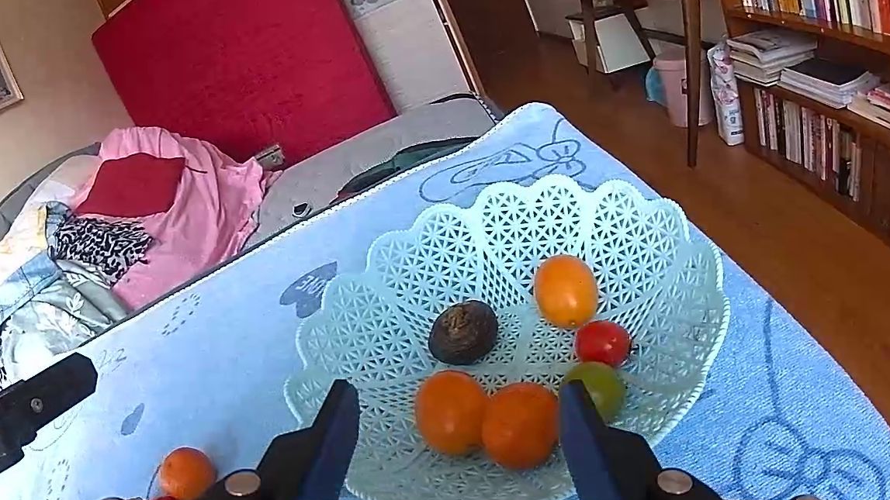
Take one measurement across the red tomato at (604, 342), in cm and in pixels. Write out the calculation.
Real size ~ 2.7 cm
Edge pixels: (575, 338), (630, 347)
Apparent size = sqrt((630 - 575)**2 + (347 - 338)**2) = 56 px
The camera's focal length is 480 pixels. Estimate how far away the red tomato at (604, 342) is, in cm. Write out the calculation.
Distance = focal length * real size / apparent size = 480 * 2.7 / 56 = 23.1 cm
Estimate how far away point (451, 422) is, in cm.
20.6
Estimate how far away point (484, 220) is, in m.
0.306
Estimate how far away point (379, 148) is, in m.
1.920
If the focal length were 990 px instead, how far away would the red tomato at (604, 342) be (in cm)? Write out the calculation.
Distance = focal length * real size / apparent size = 990 * 2.7 / 56 = 47.7 cm
